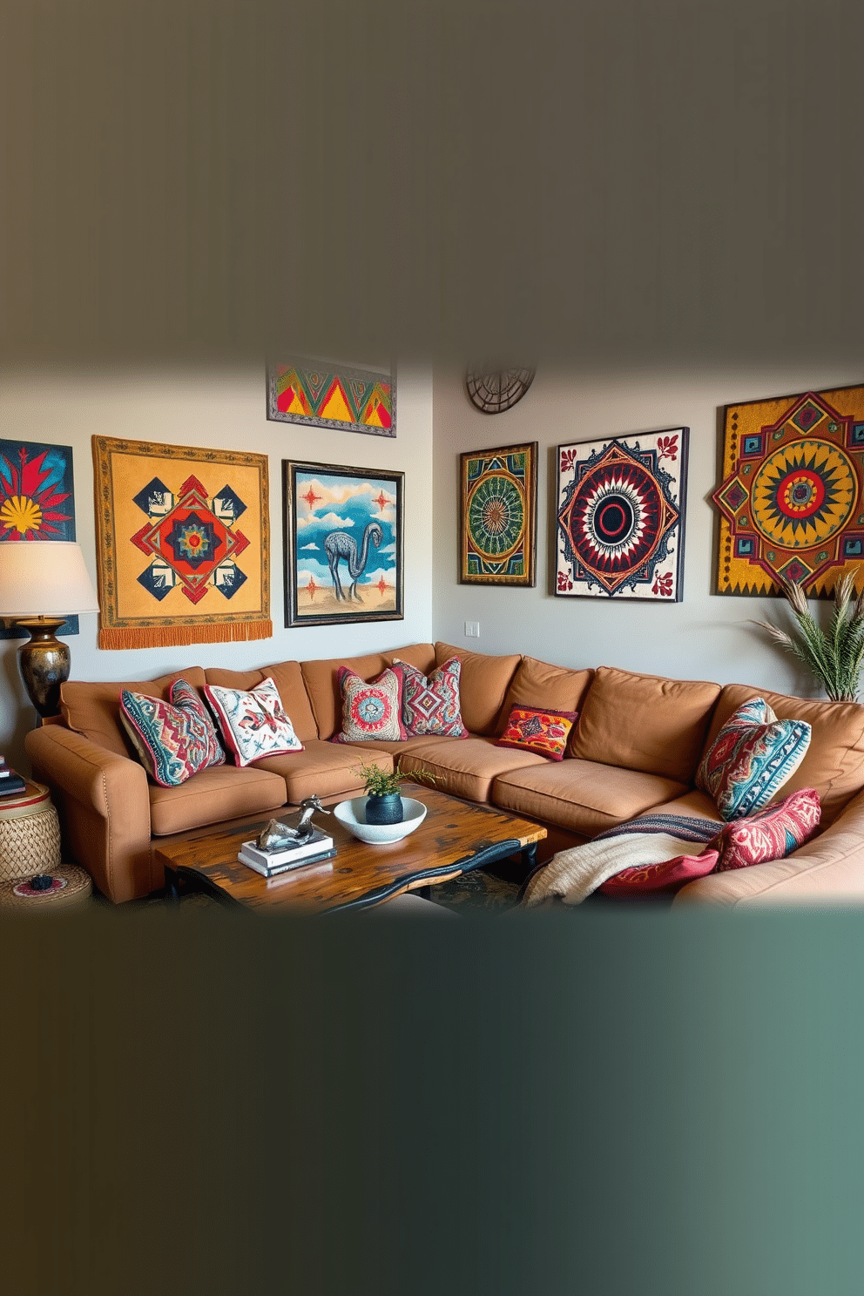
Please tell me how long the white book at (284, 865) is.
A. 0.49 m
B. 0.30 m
B. 0.30 m
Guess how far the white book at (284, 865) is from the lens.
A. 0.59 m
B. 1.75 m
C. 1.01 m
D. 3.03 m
D. 3.03 m
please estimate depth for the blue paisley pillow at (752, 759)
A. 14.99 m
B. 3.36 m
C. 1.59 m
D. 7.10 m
B. 3.36 m
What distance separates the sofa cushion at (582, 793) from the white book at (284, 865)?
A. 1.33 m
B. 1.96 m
A. 1.33 m
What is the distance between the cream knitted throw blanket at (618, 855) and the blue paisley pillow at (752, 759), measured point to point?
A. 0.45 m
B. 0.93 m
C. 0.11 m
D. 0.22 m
B. 0.93 m
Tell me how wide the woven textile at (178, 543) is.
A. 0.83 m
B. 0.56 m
A. 0.83 m
